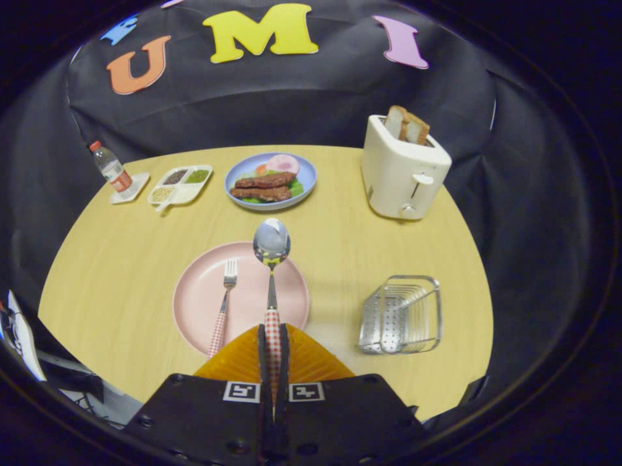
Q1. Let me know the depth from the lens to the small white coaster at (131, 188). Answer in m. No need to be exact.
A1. 0.41

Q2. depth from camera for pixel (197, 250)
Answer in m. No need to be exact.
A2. 0.34

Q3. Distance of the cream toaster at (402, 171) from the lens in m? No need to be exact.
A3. 0.30

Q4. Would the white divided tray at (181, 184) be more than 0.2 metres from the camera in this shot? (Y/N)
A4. Y

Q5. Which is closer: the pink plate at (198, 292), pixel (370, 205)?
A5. pink plate at (198, 292)

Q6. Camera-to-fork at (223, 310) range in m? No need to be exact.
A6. 0.25

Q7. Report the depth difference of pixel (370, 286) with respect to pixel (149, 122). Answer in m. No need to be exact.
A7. -0.20

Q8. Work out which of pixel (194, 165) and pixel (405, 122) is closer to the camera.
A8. pixel (405, 122)

